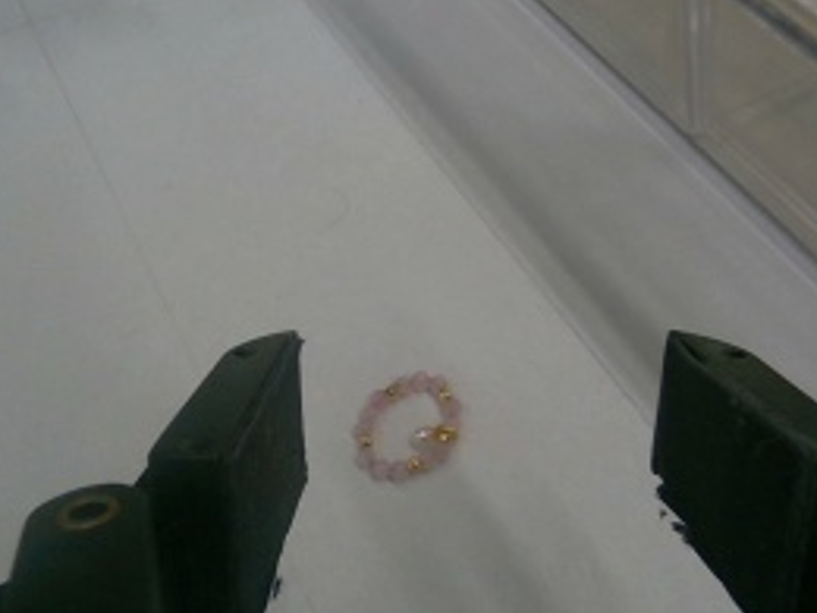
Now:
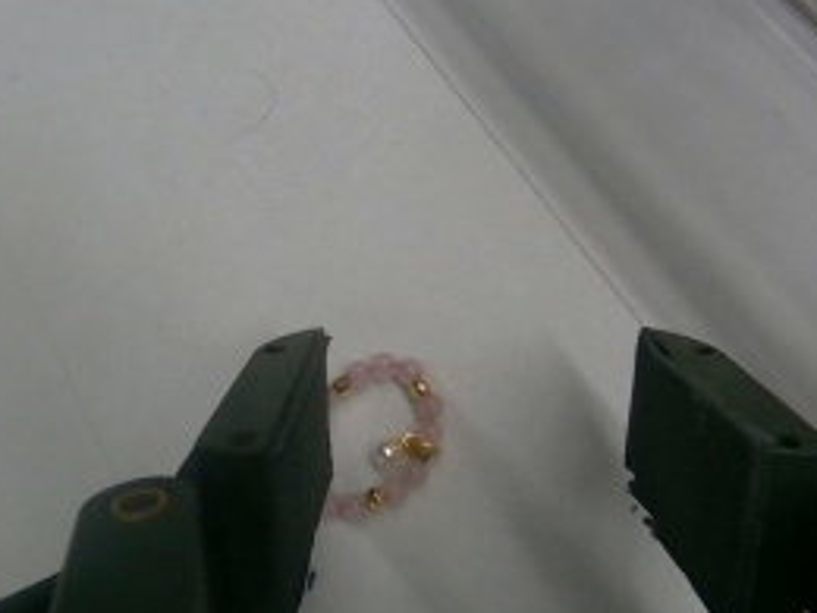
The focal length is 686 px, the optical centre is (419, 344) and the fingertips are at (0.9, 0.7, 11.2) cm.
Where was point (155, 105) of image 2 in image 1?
[265, 207]
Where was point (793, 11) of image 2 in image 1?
[706, 161]
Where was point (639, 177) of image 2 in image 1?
[599, 265]
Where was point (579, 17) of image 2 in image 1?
[557, 158]
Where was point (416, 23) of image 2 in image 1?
[446, 160]
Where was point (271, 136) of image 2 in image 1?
[345, 230]
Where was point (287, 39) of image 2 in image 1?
[357, 167]
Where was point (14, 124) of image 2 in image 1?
[167, 215]
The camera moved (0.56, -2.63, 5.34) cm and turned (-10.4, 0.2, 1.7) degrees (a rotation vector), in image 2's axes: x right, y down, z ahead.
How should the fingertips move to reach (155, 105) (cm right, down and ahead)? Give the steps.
Match in image 1: (265, 207)
Lens distortion: small
Without the rotation = (265, 207) rotated by (10.4, -0.2, -1.7) degrees = (248, 76)
Shift in x = 248 - 155 = 93 px
Pixels from centre = 248 - 419 = -171 px
Depth = (focal length × move right - pixels from centre × move ahead) / shift = (686 × 0.56 - (-171) × 5.34) / 93 = (384.16 - (-913.14)) / 93 = 1297.3 / 93 = 13.9 cm
Right of the camera = (x - centre x) × depth / focal length = (155 - 419) × 13.9 / 686 = -5.3 cm
Down from the camera = (y - centre y) × depth / focal length = (105 - 344) × 13.9 / 686 = -4.8 cm
From the fingertips = (right, down, depth) - fingertips = (-5.3, -4.8, 13.9) - (0.9, 0.7, 11.2) = (-6.2, -5.5, 2.7) cm
Would the fingertips close on that exact spot? no
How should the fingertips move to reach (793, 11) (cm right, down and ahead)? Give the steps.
Match in image 1: (706, 161)
Lens distortion: small
Without the rotation = (706, 161) rotated by (10.4, -0.2, -1.7) degrees = (715, 10)
Shift in x = 715 - 793 = -78 px
Pixels from centre = 715 - 419 = 296 px
Depth = (focal length × move right - pixels from centre × move ahead) / shift = (686 × 0.56 - 296 × 5.34) / (-78) = (384.16 - 1580.64) / (-78) = -1196.48 / (-78) = 15.3 cm
Right of the camera ≈ 8.4 cm
Down from the camera ≈ -7.6 cm
From the fingertips = (right, down, depth) - fingertips = (8.4, -7.6, 15.3) - (0.9, 0.7, 11.2) = (7.5, -8.3, 4.1) cm
Would the fingertips close on that exact spot? no
